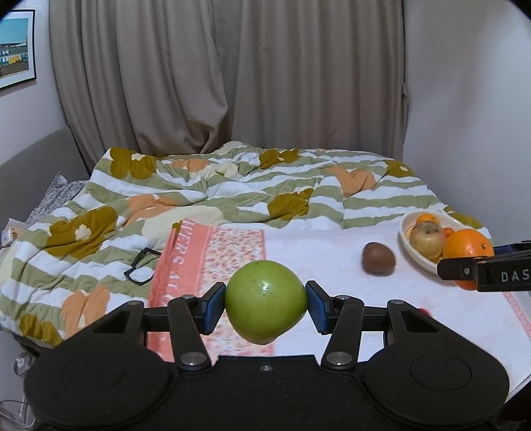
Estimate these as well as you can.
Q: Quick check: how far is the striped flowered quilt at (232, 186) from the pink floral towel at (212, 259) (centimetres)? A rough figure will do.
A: Approximately 60 centimetres.
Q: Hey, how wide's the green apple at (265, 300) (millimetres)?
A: That'd be about 46 millimetres.
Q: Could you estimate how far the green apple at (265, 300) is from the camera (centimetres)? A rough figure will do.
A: Approximately 13 centimetres.
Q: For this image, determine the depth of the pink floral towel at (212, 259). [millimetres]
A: It's 440 millimetres away.
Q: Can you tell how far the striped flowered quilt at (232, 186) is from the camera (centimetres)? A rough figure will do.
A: 99 centimetres or so.
